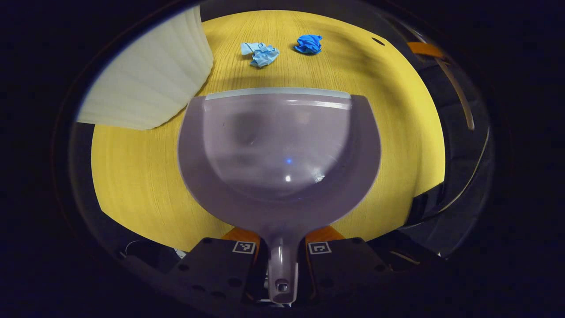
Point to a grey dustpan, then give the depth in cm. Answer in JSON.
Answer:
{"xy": [278, 145], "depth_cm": 14.4}

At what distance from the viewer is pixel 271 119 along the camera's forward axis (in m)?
0.14

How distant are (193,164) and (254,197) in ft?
0.24

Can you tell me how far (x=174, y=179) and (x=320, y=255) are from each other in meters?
0.20

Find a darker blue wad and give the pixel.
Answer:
[309,44]

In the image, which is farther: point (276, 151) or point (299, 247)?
point (276, 151)

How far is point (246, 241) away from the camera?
7.6 cm

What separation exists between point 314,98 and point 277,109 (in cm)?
4.2

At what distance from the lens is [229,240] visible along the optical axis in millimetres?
75

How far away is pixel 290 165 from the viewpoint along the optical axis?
0.473 feet

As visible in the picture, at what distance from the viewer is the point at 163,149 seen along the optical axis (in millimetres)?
152

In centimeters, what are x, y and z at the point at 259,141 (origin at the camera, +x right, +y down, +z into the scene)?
(-2.3, -2.3, 14.3)

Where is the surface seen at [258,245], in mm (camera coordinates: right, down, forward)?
(-16, 63, 78)

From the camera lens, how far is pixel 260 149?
144mm

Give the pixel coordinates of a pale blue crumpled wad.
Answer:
[260, 54]

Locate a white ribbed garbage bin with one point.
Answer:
(150, 79)

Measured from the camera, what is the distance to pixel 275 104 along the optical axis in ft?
0.45

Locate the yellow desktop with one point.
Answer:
[132,176]

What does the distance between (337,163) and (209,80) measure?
0.22m

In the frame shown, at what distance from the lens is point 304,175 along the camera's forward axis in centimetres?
14.5

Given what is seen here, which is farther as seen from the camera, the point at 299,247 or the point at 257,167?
the point at 257,167
